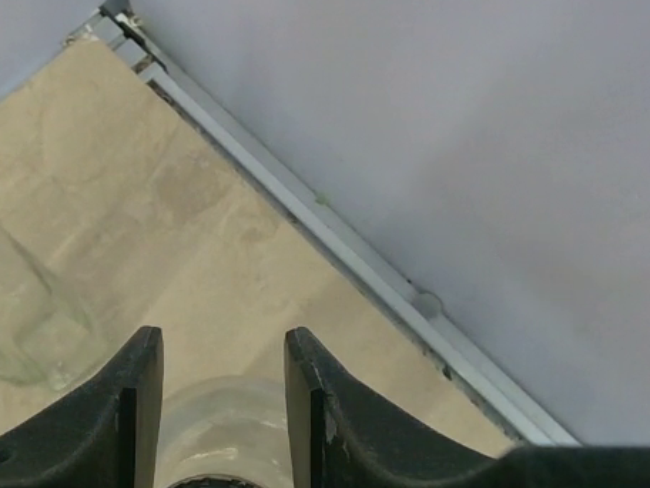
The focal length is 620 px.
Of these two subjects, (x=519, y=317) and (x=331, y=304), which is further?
(x=331, y=304)

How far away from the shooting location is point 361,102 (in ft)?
1.071

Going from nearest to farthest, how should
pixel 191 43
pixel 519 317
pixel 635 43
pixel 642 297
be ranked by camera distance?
pixel 635 43
pixel 642 297
pixel 519 317
pixel 191 43

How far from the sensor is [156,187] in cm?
40.4

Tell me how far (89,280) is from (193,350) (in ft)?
0.271

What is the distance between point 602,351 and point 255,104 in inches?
10.20

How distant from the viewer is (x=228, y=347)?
1.212ft

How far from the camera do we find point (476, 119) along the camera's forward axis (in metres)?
0.267

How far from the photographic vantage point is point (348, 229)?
17.43 inches

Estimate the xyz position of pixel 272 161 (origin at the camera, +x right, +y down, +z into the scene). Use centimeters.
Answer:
(-3.9, -6.0, 45.9)

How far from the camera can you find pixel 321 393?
4.00 inches

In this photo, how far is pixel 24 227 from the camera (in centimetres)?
39.0

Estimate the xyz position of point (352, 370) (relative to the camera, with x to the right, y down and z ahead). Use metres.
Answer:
(0.015, 0.075, 0.370)

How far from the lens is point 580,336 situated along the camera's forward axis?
31.9 centimetres

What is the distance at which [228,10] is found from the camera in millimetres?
367

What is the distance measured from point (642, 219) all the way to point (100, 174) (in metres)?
0.314

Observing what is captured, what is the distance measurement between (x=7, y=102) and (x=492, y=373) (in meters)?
0.375

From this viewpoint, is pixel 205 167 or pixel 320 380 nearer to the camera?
pixel 320 380

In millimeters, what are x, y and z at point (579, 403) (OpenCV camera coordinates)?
(139, 88, 361)

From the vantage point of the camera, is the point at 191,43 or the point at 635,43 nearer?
the point at 635,43

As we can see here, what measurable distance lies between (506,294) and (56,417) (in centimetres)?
29.3

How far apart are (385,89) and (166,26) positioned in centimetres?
22.9

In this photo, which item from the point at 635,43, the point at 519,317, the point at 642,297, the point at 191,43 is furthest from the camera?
the point at 191,43
